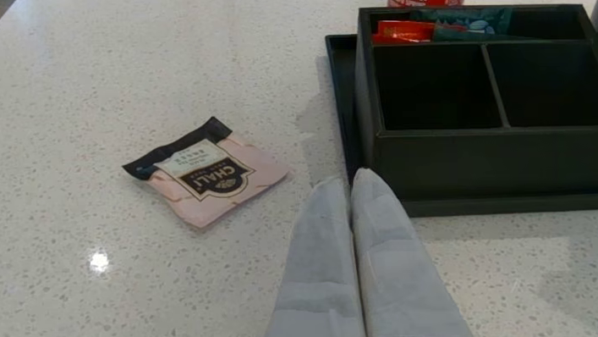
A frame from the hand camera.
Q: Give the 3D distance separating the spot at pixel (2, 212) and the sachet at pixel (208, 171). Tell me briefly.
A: roughly 147 millimetres
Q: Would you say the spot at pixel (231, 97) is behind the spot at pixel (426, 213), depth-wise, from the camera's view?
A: Yes
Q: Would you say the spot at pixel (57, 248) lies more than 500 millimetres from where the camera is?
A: No
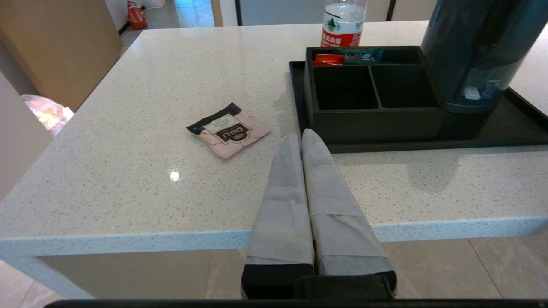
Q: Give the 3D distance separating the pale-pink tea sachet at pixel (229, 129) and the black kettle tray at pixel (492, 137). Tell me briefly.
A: roughly 355 millimetres
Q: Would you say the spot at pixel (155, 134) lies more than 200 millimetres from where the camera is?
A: Yes
